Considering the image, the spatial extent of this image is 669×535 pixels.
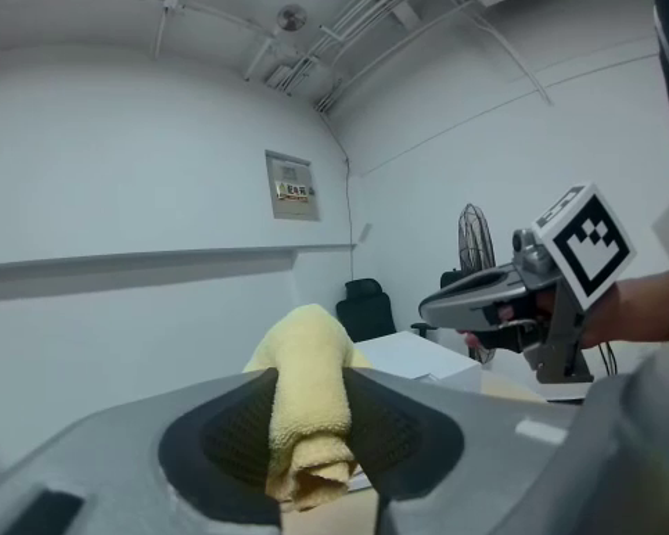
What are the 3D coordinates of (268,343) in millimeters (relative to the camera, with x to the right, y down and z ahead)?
(-34, 39, 101)

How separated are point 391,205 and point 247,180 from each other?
117.0cm

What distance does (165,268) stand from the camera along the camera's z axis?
3.035 ft

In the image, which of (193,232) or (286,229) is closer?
(193,232)

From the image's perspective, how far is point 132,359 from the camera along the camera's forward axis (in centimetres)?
73.0

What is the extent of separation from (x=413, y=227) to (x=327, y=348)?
170.8cm

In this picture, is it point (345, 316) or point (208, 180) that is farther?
point (345, 316)

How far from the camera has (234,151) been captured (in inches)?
46.96

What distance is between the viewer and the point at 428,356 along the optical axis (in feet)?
1.360

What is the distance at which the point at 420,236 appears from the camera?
161.1cm

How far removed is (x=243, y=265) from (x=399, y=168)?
145.5 centimetres

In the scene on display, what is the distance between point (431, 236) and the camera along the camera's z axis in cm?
155.7

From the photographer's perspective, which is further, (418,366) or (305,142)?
(305,142)

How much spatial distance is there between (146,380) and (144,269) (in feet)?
1.967

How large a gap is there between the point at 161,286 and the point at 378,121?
83.46 inches

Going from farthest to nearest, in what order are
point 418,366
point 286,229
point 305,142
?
point 305,142 > point 286,229 > point 418,366

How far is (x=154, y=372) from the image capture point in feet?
2.623

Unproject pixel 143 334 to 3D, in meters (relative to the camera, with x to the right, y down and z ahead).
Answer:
(-0.977, 0.353, 0.795)

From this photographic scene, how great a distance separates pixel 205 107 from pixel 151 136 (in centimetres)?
45.5

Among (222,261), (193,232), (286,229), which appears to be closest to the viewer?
(193,232)

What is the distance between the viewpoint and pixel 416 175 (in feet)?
5.161

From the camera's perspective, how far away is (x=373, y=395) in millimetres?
71

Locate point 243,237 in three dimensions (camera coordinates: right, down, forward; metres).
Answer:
(-0.544, -0.181, 1.170)
